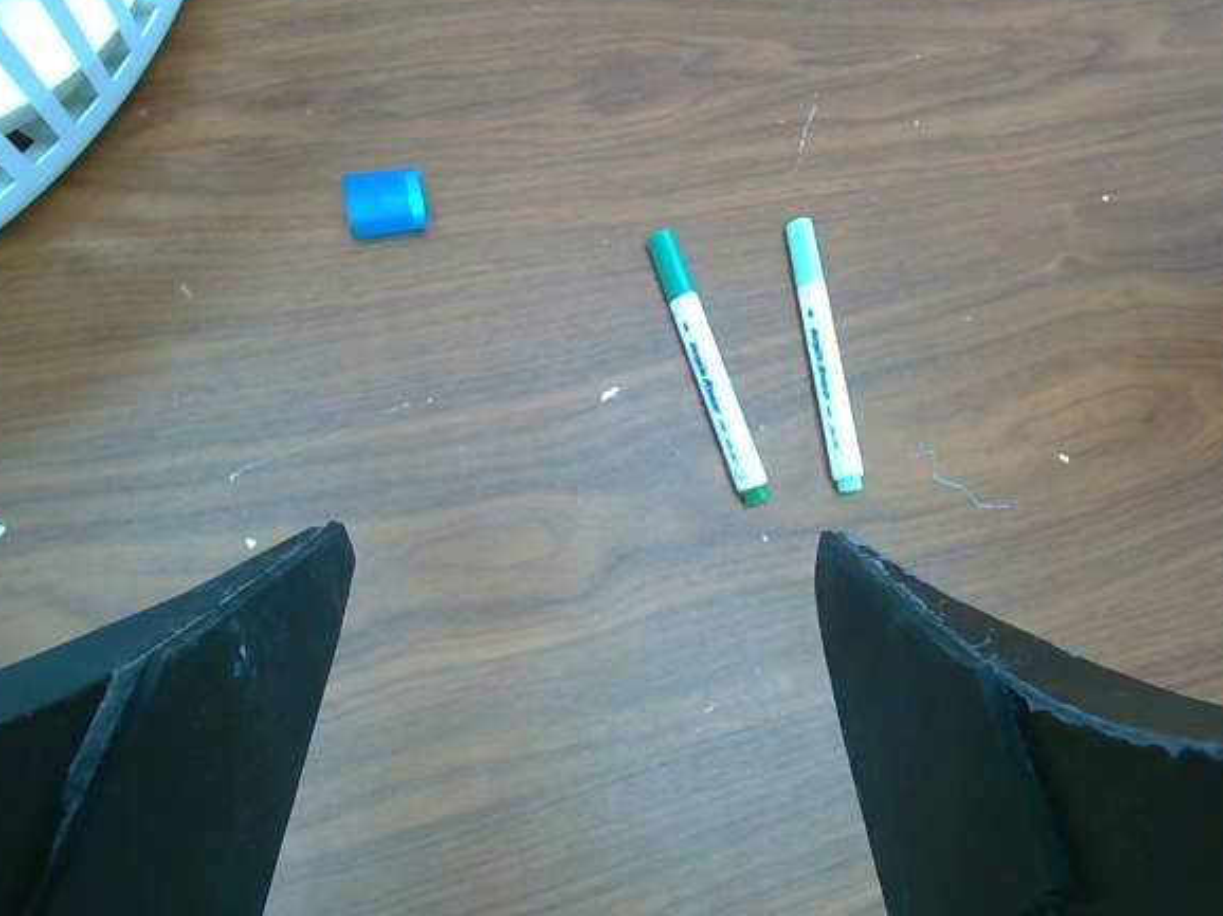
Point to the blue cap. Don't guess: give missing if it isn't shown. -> (384,202)
